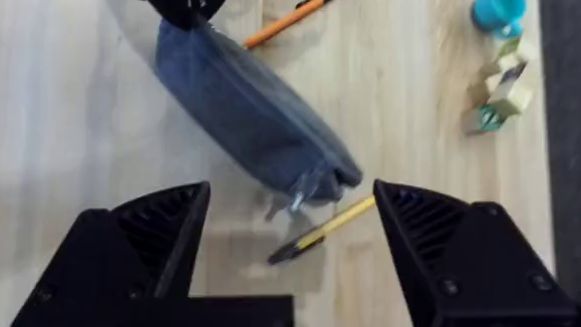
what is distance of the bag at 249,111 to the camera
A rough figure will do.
approximately 12 inches

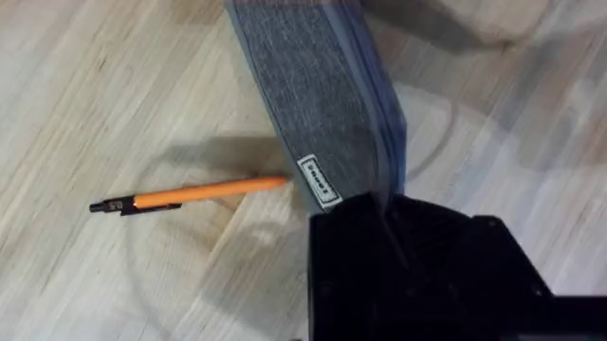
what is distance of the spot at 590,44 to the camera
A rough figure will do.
approximately 12 inches

